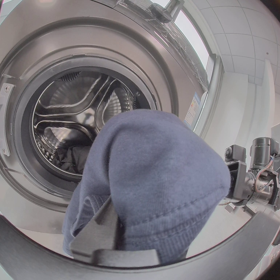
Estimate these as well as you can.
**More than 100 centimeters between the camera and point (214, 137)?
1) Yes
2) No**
1)

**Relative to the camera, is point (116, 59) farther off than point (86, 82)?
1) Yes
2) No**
2)

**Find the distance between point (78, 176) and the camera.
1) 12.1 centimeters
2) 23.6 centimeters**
2)

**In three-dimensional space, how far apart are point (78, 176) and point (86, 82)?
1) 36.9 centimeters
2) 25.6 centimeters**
1)

